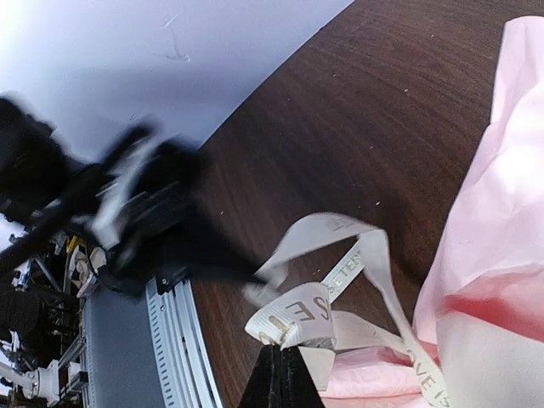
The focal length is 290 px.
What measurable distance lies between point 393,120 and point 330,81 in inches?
5.59

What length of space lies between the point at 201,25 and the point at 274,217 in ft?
1.31

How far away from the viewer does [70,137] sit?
1.687ft

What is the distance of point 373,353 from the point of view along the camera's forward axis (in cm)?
17.3

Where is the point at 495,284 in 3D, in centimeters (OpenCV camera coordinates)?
(10.0, 3.7, 10.1)

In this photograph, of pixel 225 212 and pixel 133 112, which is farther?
pixel 133 112

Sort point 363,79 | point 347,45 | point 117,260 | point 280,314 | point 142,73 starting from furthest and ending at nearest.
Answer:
point 142,73 > point 347,45 > point 363,79 > point 117,260 > point 280,314

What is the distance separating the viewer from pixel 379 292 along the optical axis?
9.71 inches

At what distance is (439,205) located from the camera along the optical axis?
24.2 cm

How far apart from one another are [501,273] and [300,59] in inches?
19.23

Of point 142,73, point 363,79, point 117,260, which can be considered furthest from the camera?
point 142,73

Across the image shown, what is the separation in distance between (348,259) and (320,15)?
0.51m

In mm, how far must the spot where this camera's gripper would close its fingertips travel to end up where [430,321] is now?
98

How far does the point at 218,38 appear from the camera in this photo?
19.66 inches

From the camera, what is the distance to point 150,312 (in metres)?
0.46

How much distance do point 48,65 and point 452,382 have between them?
2.275ft

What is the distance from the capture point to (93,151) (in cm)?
55.8

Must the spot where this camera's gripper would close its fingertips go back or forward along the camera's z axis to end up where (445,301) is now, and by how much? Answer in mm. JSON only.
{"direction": "forward", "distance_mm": 31}

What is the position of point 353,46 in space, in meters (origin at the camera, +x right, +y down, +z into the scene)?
(0.125, -0.252, 0.410)

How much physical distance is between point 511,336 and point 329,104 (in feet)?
1.21

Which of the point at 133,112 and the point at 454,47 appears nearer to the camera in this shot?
the point at 454,47

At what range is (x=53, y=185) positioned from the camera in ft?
0.50

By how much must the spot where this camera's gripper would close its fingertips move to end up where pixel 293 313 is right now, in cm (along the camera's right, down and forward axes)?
(0.5, -1.3, 1.1)

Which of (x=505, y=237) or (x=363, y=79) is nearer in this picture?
(x=505, y=237)

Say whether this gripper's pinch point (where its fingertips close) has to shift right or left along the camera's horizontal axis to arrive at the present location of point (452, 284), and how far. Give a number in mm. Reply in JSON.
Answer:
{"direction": "right", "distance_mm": 86}

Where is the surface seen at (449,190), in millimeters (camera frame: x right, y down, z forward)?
(164, -11, 240)

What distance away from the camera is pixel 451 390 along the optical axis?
0.08 meters
